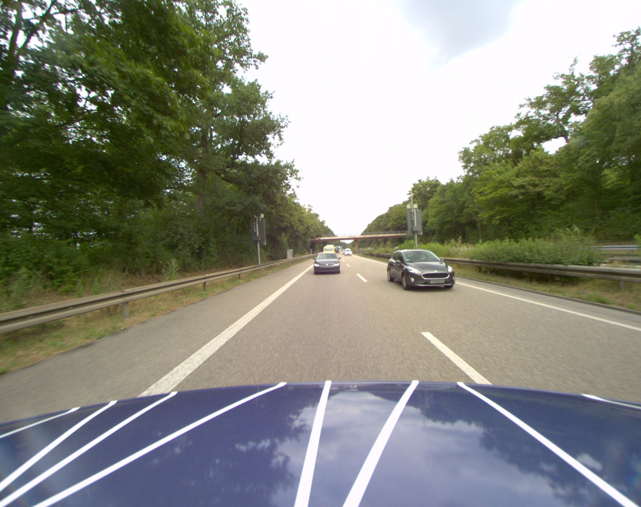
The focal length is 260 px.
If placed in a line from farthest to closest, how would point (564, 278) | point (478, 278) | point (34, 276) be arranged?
1. point (478, 278)
2. point (34, 276)
3. point (564, 278)

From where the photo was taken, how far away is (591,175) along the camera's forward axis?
2288 cm

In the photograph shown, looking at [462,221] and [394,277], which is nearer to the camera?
[394,277]

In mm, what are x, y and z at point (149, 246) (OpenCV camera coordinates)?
(-8660, -361, 13399)

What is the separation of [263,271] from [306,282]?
8864mm

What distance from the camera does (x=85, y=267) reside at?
922cm

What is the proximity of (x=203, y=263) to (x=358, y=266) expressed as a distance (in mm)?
12500

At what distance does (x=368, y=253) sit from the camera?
169 feet

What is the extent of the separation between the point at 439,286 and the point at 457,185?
37.2 meters

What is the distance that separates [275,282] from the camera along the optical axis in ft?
46.5

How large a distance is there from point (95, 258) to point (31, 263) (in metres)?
2.97

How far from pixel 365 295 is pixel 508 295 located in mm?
4572

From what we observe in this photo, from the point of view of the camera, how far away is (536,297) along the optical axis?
24.6 feet

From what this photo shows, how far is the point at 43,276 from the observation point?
8599 millimetres

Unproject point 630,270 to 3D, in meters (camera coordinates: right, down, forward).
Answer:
(7.70, 0.42, 6.13)

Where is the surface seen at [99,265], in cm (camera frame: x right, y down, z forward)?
(-1043, 54, 1252)

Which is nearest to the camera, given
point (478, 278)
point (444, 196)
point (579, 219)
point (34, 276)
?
point (34, 276)

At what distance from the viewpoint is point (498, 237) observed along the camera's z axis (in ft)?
121

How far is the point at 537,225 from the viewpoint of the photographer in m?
30.4

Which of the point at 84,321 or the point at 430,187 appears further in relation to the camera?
the point at 430,187

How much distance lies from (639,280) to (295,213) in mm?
33484

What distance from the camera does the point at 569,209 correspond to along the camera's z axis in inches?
1020

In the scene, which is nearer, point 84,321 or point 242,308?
point 84,321
